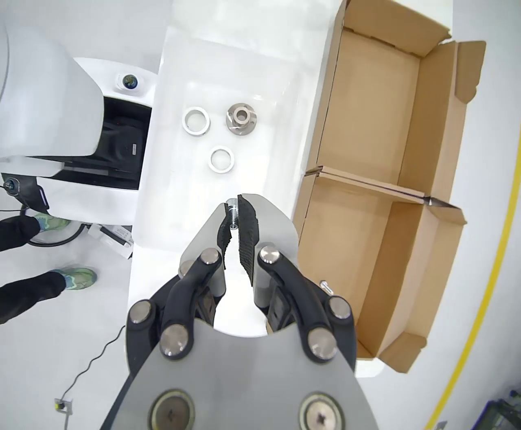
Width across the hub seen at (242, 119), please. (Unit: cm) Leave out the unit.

5.6

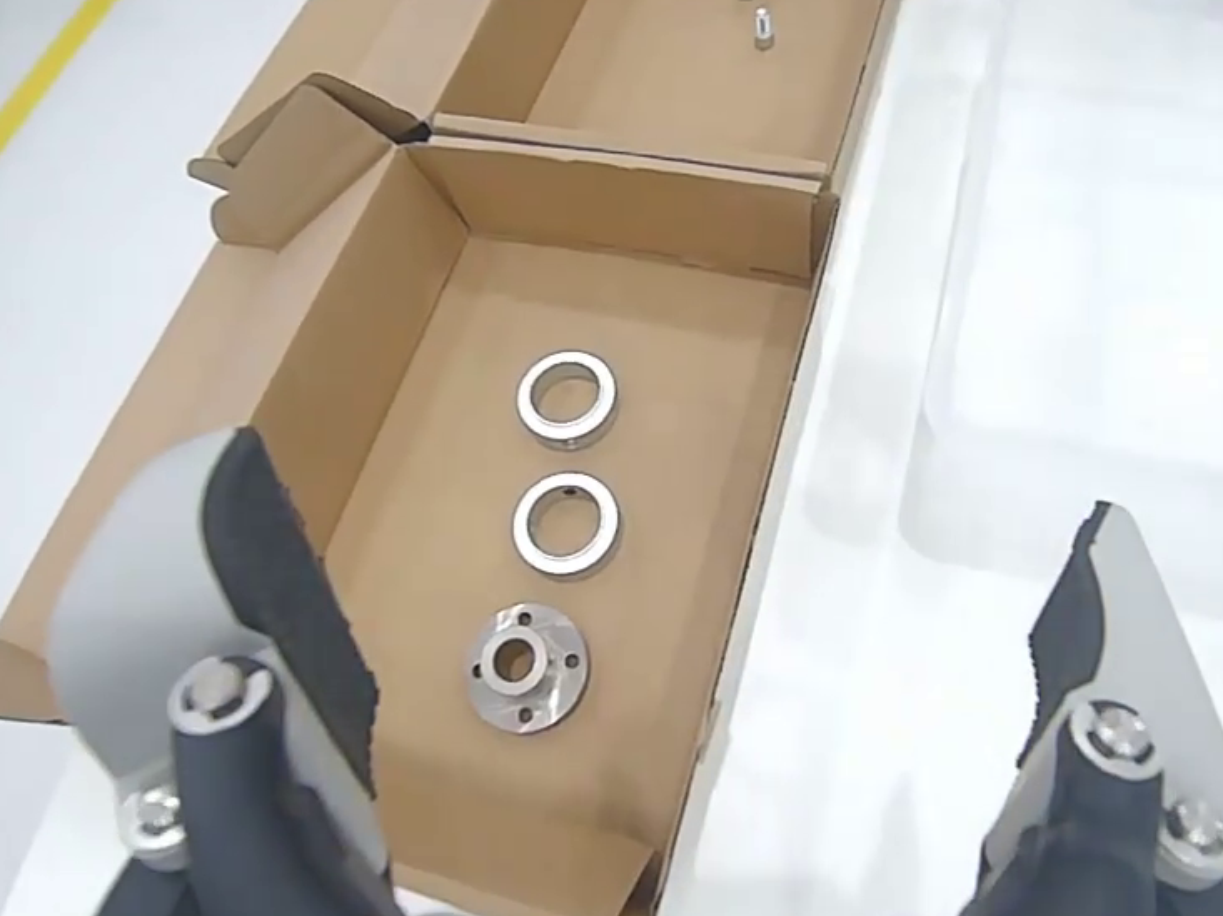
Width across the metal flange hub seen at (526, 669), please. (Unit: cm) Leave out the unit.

5.2

